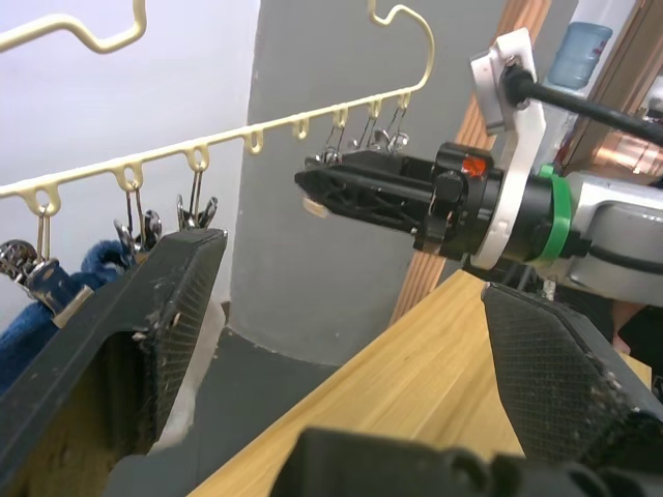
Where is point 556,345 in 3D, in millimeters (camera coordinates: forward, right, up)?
(76, 43, -18)

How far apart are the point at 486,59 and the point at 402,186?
2.64 inches

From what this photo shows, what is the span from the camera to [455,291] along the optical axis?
2.003 ft

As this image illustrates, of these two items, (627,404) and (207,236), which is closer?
(627,404)

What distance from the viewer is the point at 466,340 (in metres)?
0.52

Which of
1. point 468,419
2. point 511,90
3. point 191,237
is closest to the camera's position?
point 191,237

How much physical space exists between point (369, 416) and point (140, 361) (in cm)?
38.5

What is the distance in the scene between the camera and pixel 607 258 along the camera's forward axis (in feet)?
0.65

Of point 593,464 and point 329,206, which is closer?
point 593,464

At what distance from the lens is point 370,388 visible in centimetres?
44.1

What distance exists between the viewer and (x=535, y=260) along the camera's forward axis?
0.21 m

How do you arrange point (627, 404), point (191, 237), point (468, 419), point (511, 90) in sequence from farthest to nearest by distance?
point (468, 419), point (511, 90), point (191, 237), point (627, 404)

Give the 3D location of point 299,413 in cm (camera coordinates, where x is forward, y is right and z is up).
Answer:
(40.7, -2.7, -16.6)

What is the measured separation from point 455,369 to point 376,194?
0.34 m

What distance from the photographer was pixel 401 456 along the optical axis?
4.5 centimetres

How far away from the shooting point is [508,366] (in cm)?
9.1

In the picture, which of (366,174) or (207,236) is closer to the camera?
(207,236)

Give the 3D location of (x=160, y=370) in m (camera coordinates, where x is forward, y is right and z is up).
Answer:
(0.064, -0.026, -0.019)

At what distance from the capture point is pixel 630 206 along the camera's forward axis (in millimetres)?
191

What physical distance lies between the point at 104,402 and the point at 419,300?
23.70 inches

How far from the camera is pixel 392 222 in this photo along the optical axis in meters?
0.21
